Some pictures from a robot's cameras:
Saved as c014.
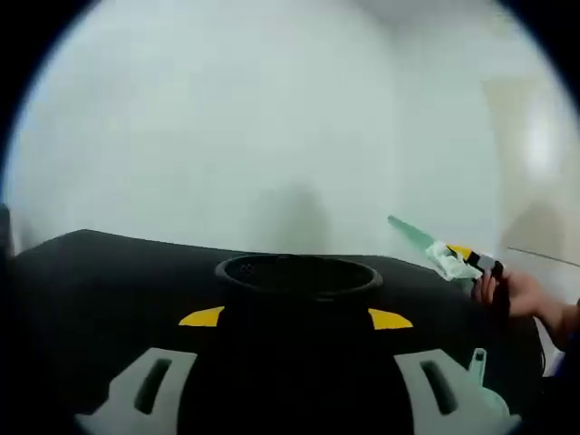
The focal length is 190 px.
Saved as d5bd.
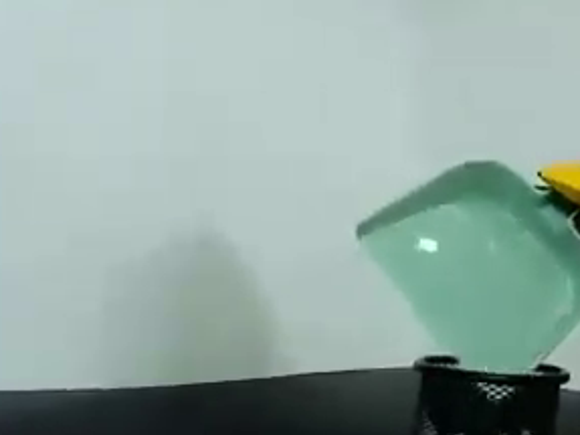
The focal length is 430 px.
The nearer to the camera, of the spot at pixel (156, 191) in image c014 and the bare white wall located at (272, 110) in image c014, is the spot at pixel (156, 191) in image c014.
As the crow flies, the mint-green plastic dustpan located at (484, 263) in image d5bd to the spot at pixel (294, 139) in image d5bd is 22.0 inches.
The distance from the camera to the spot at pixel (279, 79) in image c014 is 19.8 inches.
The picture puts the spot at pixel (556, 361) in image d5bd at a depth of 24.8 inches.
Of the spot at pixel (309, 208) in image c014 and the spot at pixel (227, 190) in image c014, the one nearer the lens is the spot at pixel (227, 190) in image c014.
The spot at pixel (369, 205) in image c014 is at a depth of 30.1 inches.
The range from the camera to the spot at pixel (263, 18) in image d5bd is 30.0 inches.
